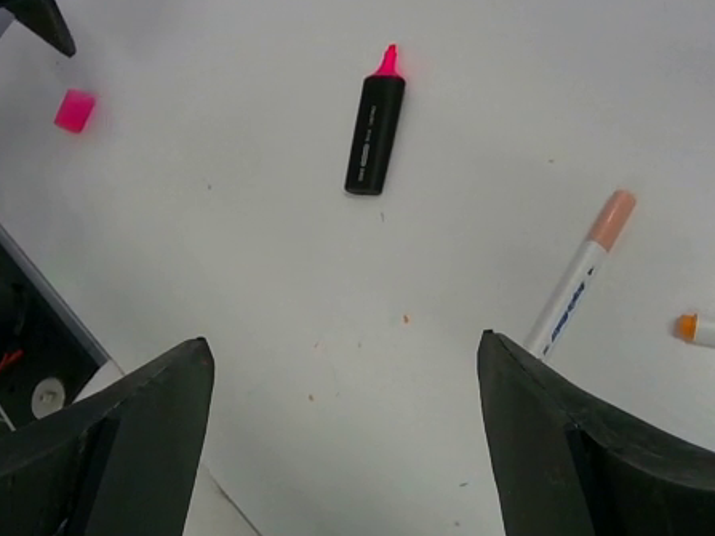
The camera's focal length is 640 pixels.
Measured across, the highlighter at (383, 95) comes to 26 mm.
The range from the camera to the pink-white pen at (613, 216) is 310 mm.
